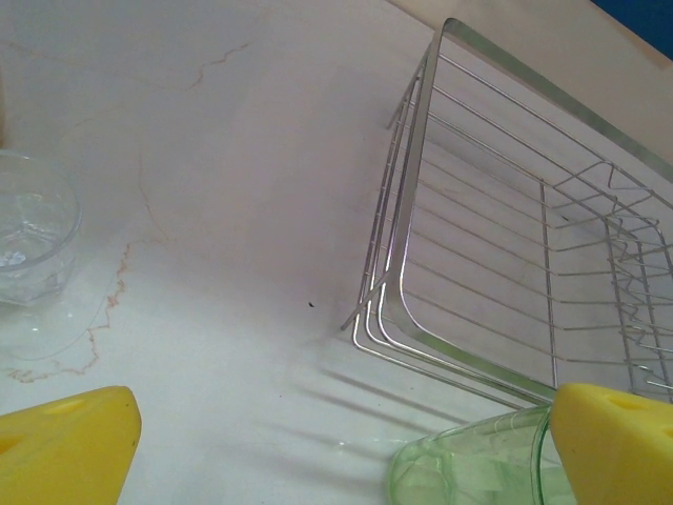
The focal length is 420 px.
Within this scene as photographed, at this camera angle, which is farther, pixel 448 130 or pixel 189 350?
pixel 448 130

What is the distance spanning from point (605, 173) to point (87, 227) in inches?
26.34

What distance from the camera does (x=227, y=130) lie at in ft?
1.137

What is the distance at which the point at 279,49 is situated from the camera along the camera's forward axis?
1.373 ft

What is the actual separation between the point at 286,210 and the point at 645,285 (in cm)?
48.5

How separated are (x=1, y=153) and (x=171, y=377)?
180mm

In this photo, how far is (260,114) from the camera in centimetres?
37.0

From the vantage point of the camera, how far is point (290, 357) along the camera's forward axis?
11.33 inches

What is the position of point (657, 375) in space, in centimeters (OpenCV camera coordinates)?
(36.2, 13.9, 46.2)

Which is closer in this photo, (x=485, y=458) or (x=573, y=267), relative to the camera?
(x=485, y=458)

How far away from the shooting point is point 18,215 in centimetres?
25.1

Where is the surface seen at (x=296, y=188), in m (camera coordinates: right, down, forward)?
(-0.035, -0.054, 0.352)

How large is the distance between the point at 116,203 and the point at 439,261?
0.271m

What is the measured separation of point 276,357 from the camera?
0.283 m

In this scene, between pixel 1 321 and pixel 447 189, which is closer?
pixel 1 321

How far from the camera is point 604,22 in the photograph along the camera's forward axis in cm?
55.6

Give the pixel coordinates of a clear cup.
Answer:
(32,242)

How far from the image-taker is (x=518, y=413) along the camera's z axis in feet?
0.674
